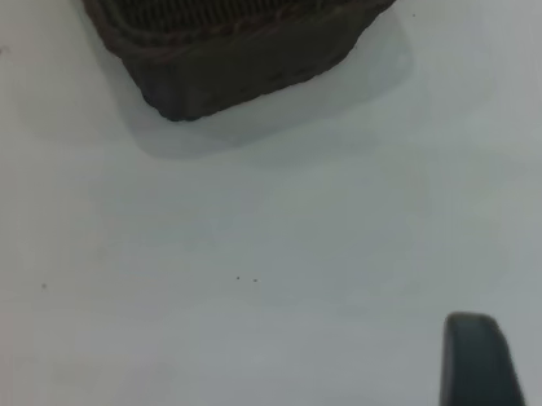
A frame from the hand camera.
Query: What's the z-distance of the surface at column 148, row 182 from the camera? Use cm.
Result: Looks like 48.8 cm.
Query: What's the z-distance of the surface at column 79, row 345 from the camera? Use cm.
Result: Looks like 43.9 cm.
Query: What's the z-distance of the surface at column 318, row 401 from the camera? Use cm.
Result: Looks like 42.7 cm.
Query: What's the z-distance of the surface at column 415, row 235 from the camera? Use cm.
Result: Looks like 47.5 cm.
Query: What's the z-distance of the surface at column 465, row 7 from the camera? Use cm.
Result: Looks like 56.5 cm.
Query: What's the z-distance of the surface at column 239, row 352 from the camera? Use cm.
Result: Looks like 43.9 cm.
